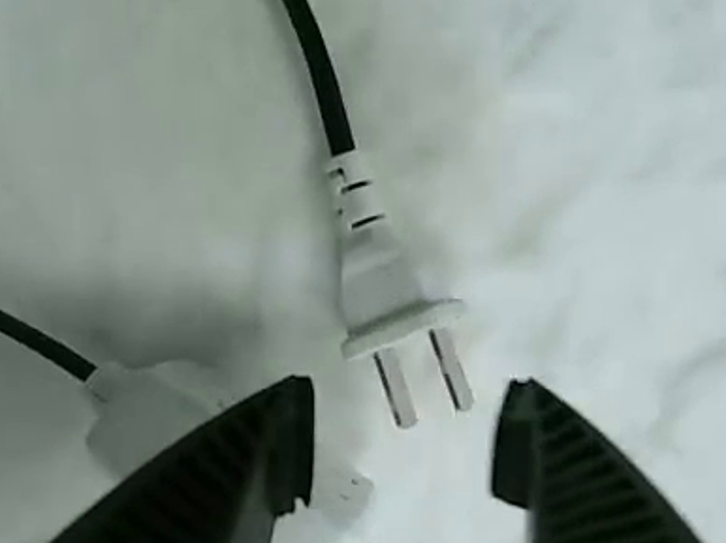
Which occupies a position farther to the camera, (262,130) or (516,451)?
(262,130)

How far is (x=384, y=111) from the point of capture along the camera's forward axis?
6.41 inches

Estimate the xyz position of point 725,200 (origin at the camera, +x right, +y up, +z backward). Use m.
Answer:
(0.069, 0.014, -0.166)

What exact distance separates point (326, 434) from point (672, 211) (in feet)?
0.263

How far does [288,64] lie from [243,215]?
0.030 meters

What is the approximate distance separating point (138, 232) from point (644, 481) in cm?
10.3

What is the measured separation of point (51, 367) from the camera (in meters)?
0.166

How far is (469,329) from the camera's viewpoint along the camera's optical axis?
16.8cm

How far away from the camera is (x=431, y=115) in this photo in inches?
6.42

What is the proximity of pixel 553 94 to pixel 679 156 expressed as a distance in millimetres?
27

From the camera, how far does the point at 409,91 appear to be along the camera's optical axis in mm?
163

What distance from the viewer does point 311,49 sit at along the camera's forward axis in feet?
0.522

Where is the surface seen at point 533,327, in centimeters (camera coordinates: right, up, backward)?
(3.3, -1.1, -16.8)

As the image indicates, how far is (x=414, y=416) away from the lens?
0.551 ft

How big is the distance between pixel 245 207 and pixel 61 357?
46mm

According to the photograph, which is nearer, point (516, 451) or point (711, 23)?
point (516, 451)

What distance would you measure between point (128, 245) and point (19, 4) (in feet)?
0.160

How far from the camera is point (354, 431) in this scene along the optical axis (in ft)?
0.557

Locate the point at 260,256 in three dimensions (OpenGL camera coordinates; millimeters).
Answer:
(-20, 3, -165)

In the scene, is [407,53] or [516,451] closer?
[516,451]

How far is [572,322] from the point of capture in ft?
0.552
